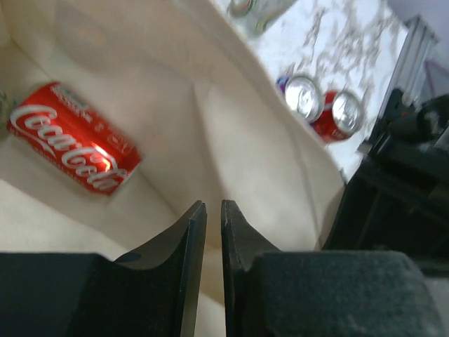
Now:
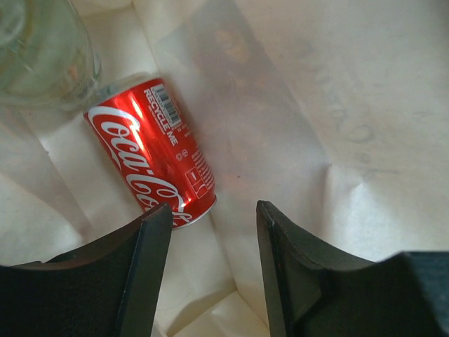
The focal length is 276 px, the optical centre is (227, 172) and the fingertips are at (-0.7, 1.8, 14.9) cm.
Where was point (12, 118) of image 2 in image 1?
out of view
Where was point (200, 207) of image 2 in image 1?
[129, 162]
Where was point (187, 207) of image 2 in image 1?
[119, 164]
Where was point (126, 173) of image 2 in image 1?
[60, 155]
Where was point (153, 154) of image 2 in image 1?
[75, 131]
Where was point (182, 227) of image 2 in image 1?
[122, 183]
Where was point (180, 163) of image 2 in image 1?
[100, 133]
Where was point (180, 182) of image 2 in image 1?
[105, 146]
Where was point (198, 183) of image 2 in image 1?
[121, 145]
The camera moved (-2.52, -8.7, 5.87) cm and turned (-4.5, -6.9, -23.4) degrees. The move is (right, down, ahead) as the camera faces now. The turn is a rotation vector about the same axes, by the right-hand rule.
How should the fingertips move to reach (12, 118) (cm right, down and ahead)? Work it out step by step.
In image 1: out of view, so can't triangulate
Depth by eye: about 20.8 cm
Right of the camera: about -16.4 cm
Down from the camera: about -4.1 cm
From the fingertips = (right, down, depth) - fingertips = (-16.4, -4.1, 20.8) - (-0.7, 1.8, 14.9) = (-15.7, -5.9, 5.9) cm
Is that point where the fingertips would close? no
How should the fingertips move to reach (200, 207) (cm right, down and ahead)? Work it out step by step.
In image 1: (129, 162)
Lens distortion: small
Corrected for the turn = (129, 162) rotated by (4.5, 6.9, 23.4) degrees = (179, 111)
Shift in y = 111 - 207 = -96 px
Pixels from centre = 111 - 172 = -61 px
Depth = (focal length * move down - pixels from centre * move ahead) / shift = (276 * (-8.7) - (-61) * 5.87) / (-96) = (-2401.2 - (-358.07)) / (-96) = -2043.13 / (-96) = 21.3 cm
Right of the camera = (x - centre x) * depth / focal length = (200 - 227) * 21.3 / 276 = -2.1 cm
Down from the camera = (y - centre y) * depth / focal length = (207 - 172) * 21.3 / 276 = 2.7 cm
From the fingertips = (right, down, depth) - fingertips = (-2.1, 2.7, 21.3) - (-0.7, 1.8, 14.9) = (-1.4, 0.9, 6.4) cm
Is that point where the fingertips would close? no
